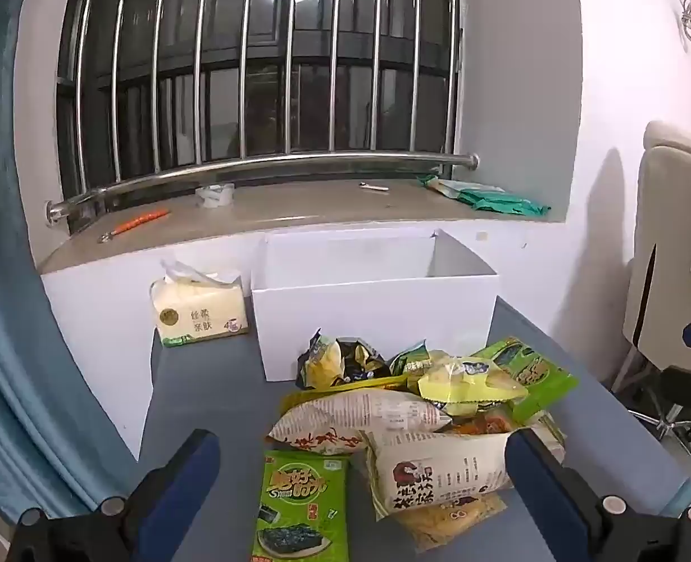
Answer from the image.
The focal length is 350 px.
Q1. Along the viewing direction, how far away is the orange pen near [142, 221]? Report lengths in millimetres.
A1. It's about 693 millimetres away.

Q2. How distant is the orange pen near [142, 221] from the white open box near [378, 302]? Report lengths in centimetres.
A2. About 62.3 centimetres.

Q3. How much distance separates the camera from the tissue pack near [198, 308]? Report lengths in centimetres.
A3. About 44.7 centimetres from the camera.

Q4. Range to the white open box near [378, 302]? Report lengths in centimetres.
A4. About 36.9 centimetres.

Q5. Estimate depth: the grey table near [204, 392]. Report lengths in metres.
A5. 0.371 metres.

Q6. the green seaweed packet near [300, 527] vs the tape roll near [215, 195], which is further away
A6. It would be the tape roll.

